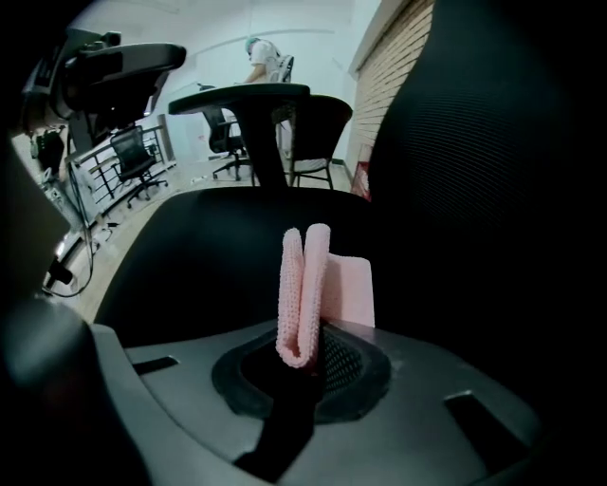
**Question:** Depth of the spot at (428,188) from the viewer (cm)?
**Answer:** Depth: 13.5 cm.

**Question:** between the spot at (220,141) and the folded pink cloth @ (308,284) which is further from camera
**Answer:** My answer is the spot at (220,141).

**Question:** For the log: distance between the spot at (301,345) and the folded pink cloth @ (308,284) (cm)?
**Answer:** About 3.9 cm.

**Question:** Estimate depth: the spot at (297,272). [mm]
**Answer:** 94 mm or so.

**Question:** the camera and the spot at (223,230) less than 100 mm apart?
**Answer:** no

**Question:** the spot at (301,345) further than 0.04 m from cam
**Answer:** yes

